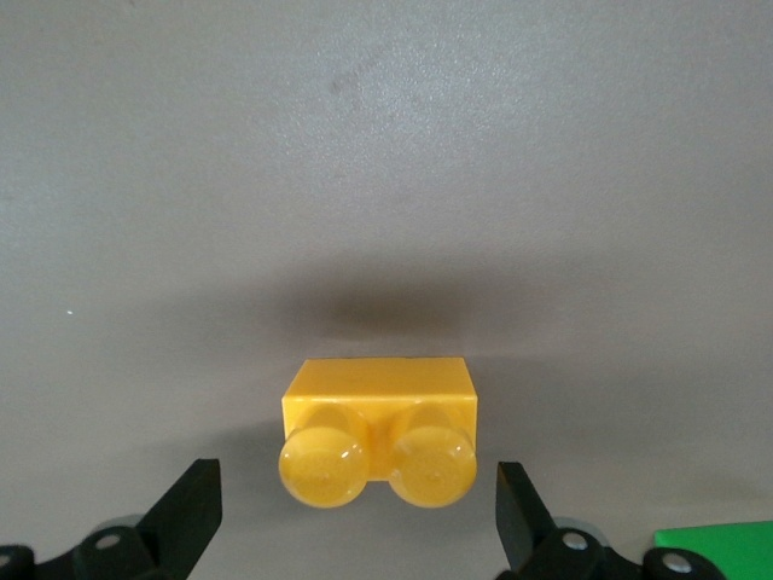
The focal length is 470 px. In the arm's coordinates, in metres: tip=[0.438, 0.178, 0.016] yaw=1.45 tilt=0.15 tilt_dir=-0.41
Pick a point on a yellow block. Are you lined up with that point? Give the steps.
Yellow block: pixel (366, 419)
Spot straight below the gripper: (367, 435)
Gap right in the picture ≈ 0.005 m
Gap up in the picture ≈ 0.028 m
Picture right, in the arm's axes = (cos(yaw), sin(yaw)) = (cos(1.45), sin(1.45)) = (0.121, 0.993)
Picture up, in the arm's axes = (-sin(yaw), cos(yaw)) = (-0.993, 0.121)
Move = gap right * picture right + gap up * picture up = 0.005 * (0.121, 0.993) + 0.028 * (-0.993, 0.121) = (-0.027, 0.008) m
Goal = tip + move = (0.438, 0.178) + (-0.027, 0.008) = (0.411, 0.186) m
Length of the move = sqrt((-0.027)^2 + 0.008^2) = 0.028 m
Lined up (within 0.02 m)? 0.028 >= 0.02, so no
